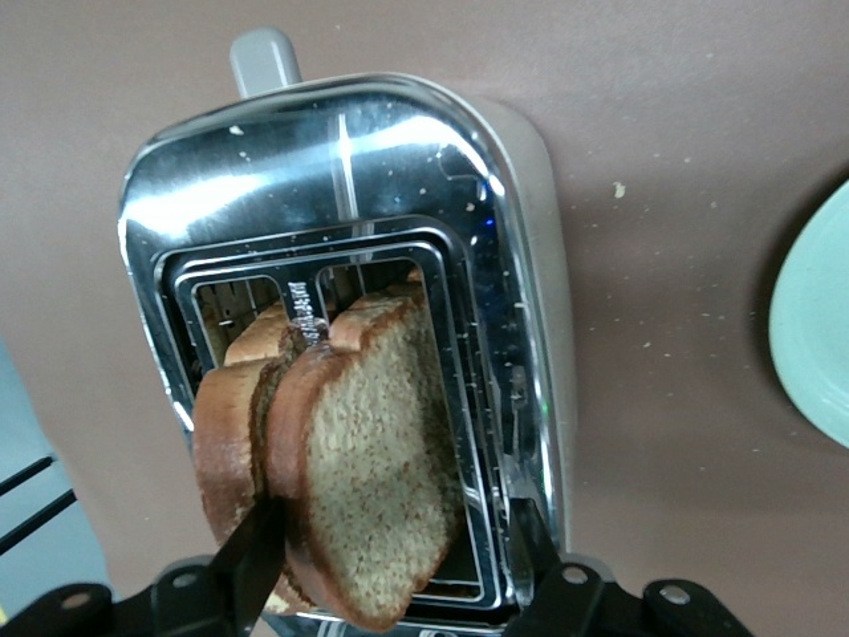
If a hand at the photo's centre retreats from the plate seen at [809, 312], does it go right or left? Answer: left
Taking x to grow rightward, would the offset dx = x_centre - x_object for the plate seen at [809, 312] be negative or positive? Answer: negative
